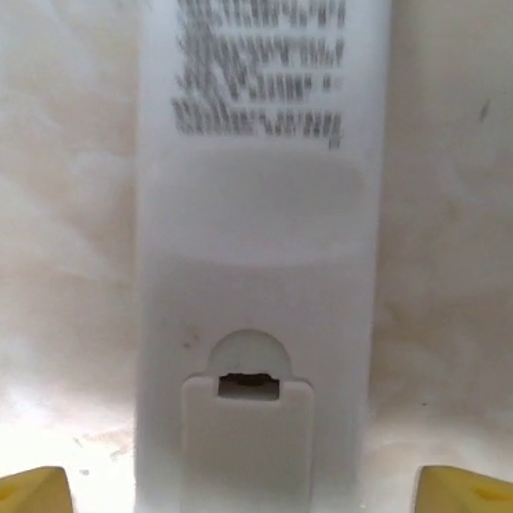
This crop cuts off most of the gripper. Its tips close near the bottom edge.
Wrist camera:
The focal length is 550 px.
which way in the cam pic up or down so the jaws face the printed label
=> up
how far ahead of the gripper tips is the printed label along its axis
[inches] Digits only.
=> 1.6
